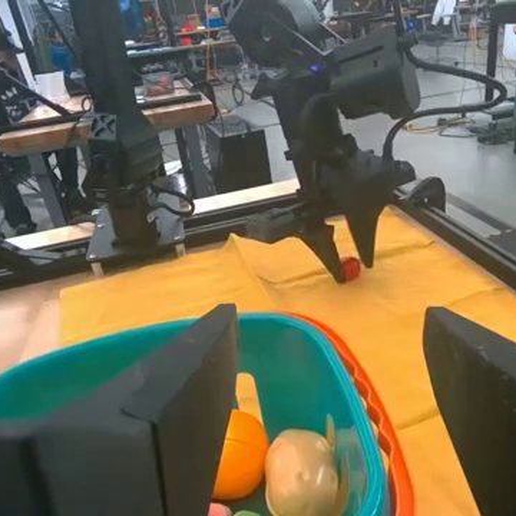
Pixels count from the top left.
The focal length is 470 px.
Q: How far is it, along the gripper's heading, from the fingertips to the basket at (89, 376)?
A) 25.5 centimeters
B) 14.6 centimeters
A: B
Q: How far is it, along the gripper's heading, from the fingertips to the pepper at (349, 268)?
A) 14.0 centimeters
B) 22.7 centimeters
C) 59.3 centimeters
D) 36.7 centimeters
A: D
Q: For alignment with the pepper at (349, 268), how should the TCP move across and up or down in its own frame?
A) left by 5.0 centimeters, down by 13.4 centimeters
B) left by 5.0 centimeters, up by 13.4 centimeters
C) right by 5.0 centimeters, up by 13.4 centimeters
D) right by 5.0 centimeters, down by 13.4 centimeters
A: D
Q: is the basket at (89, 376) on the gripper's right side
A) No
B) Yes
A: A
